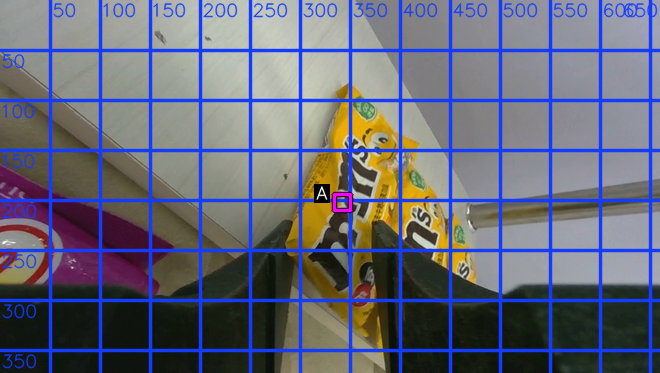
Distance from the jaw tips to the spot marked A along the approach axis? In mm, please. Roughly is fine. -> 7
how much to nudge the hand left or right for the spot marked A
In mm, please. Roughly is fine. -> 4 right
